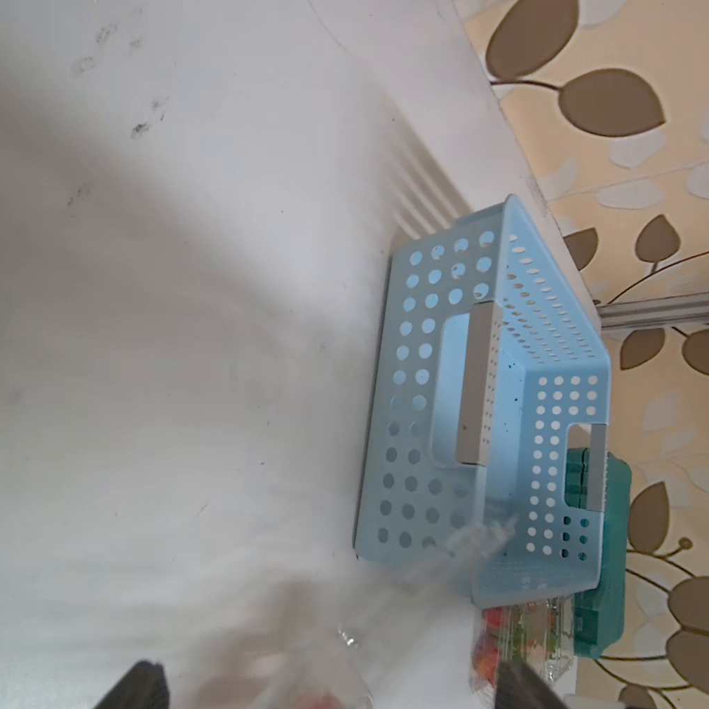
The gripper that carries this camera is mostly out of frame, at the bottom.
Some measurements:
The horizontal offset in the image from the tool tip to the blue basket near x=486, y=261 is 8.4 cm to the right.
Looking down the gripper's axis, the fingertips are behind the blue basket near x=486, y=261 by 20.2 cm.
